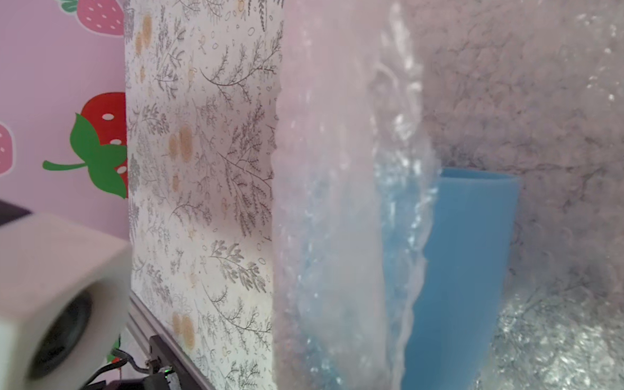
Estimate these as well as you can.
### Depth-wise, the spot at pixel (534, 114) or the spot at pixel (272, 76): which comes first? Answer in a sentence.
The spot at pixel (534, 114) is nearer.

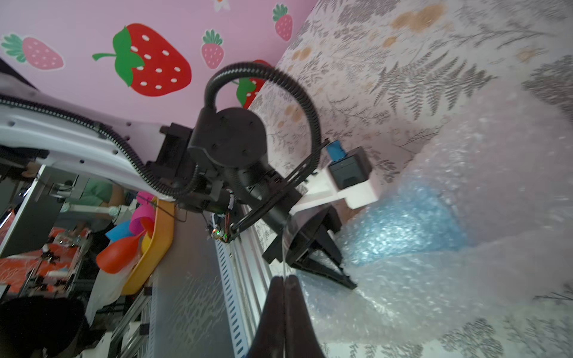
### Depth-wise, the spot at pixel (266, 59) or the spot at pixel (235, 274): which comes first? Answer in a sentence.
The spot at pixel (235, 274) is nearer.

